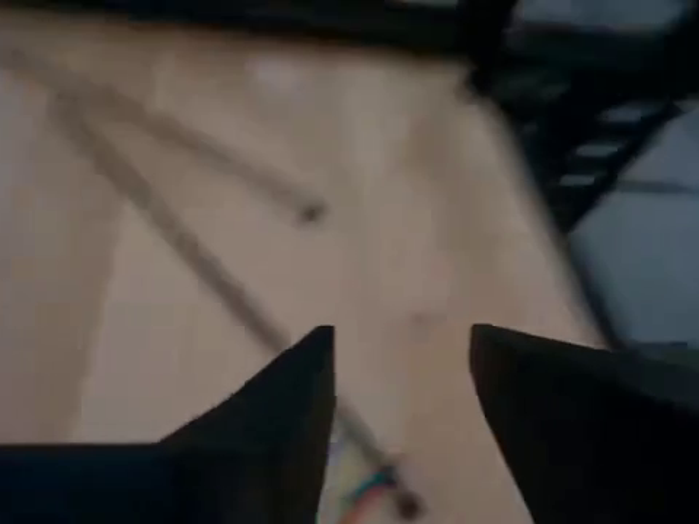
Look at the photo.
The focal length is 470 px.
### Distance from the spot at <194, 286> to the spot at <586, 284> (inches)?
7.9 in

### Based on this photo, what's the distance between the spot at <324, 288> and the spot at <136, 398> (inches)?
3.5 in

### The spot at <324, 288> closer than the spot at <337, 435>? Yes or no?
No

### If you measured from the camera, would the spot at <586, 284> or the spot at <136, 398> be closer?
The spot at <136, 398>

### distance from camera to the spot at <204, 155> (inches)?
10.1 in

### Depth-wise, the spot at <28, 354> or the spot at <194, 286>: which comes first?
The spot at <28, 354>

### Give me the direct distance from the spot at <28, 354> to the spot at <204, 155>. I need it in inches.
5.0 in

